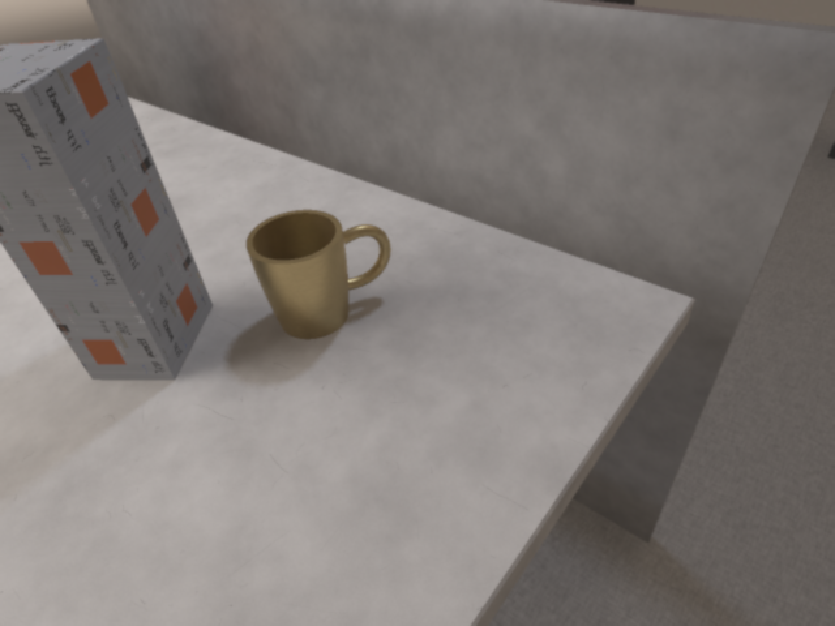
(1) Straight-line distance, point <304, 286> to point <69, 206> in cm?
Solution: 15
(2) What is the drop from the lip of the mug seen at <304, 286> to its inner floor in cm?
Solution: 8
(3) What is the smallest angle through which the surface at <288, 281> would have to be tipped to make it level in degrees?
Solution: 87
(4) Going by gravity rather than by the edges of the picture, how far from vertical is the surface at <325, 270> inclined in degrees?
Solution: 2
